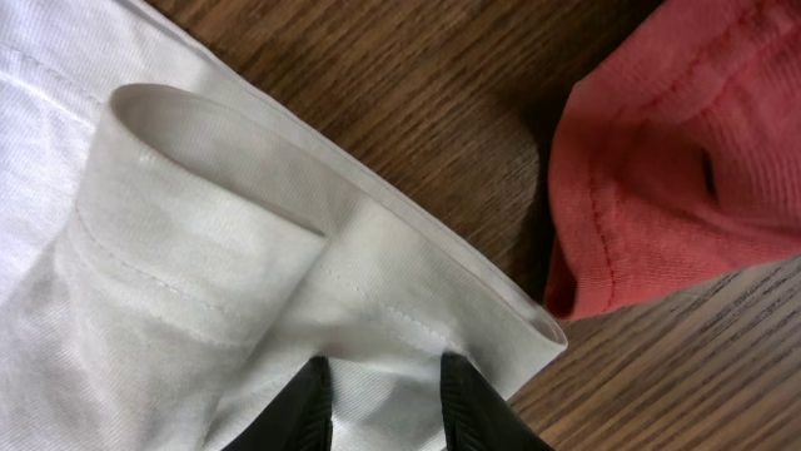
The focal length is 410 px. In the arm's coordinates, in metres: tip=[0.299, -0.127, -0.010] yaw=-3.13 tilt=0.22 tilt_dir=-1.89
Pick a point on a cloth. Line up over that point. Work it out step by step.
Cloth: pixel (673, 171)
Where the gripper would land: (395, 366)
Error right in the image ≈ 0.053 m
Error up in the image ≈ 0.048 m
Image right, in the arm's axes = (cos(yaw), sin(yaw)) = (cos(-3.13), sin(-3.13)) = (-1.000, -0.012)
Image up, in the arm's axes = (-sin(yaw), cos(yaw)) = (0.012, -1.000)
Move = error right × image right + error up × image up = 0.053 × (-1.000, -0.012) + 0.048 × (0.012, -1.000) = (-0.052, -0.049) m
Goal = tip + move = (0.299, -0.127) + (-0.052, -0.049) = (0.247, -0.176) m
Length of the move = √((-0.052)² + (-0.049)²) = 0.071 m
Lined up before moving (within 0.02 m)? 0.071 ≥ 0.02, so no
